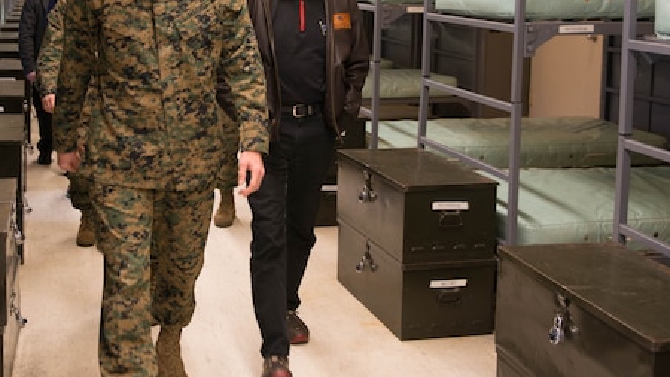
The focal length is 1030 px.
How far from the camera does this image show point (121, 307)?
3496 mm

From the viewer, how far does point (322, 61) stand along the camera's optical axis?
4341 mm

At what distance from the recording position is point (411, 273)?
499 centimetres

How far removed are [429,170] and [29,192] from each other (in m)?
4.08

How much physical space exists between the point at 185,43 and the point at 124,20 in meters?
0.22

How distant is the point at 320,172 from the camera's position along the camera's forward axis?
4.44 m

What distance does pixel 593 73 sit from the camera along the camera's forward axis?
9923mm

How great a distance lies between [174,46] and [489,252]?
225cm

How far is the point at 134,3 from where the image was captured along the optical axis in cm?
341

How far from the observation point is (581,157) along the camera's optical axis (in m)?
6.81

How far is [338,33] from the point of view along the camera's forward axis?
438cm

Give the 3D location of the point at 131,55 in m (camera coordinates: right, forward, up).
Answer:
(-0.68, 3.42, 0.45)

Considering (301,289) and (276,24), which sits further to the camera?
(301,289)

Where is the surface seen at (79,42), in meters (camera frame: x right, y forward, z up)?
(-0.87, 3.46, 0.50)

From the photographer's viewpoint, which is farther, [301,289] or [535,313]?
[301,289]

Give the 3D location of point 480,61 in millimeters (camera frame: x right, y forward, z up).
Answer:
(1408, 10148, 1235)

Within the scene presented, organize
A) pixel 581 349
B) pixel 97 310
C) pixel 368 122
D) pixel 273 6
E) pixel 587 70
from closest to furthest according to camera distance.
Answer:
pixel 581 349 → pixel 273 6 → pixel 97 310 → pixel 368 122 → pixel 587 70

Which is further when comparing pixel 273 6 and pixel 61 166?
pixel 273 6

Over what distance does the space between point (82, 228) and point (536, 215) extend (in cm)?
300

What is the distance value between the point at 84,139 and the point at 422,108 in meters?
3.02

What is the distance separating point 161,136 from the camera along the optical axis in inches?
137

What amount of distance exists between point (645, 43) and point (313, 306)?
87.5 inches

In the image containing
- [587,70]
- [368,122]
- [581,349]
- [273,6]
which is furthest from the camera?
[587,70]
